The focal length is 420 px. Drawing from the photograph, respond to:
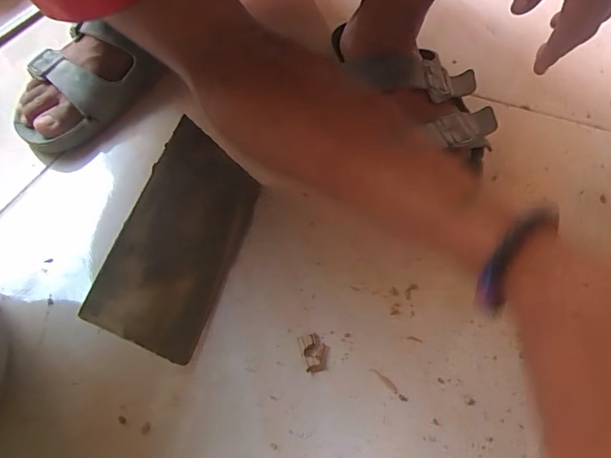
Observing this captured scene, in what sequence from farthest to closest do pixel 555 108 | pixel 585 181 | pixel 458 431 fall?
pixel 555 108
pixel 585 181
pixel 458 431

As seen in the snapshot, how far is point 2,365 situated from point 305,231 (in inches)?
9.31

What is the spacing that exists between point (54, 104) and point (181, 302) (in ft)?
0.855

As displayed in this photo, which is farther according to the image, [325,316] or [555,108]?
[555,108]

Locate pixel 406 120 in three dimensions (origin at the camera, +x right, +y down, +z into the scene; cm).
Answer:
(8.7, -9.3, 36.5)

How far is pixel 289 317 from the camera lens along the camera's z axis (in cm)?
31.2

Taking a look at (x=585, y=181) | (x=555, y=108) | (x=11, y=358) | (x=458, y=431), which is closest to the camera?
(x=458, y=431)

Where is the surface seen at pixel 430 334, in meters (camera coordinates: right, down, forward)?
(0.090, 0.076, 0.304)

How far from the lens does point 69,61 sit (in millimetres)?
420

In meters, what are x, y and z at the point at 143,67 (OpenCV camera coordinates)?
(-0.163, -0.163, 0.426)

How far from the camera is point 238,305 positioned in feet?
1.047

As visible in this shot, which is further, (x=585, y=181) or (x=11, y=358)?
(x=585, y=181)

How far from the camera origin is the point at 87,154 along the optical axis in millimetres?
403

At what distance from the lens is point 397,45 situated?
0.372m

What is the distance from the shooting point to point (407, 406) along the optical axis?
27.7 cm

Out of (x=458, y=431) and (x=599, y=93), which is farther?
(x=599, y=93)

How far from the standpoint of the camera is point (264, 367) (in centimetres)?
29.3

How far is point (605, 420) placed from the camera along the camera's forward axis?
147mm

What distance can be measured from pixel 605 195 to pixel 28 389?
0.471 metres

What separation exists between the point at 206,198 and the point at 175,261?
57 mm

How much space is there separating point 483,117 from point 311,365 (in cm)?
25.8

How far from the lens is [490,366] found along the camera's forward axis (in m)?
0.290

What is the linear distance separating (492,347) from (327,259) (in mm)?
134
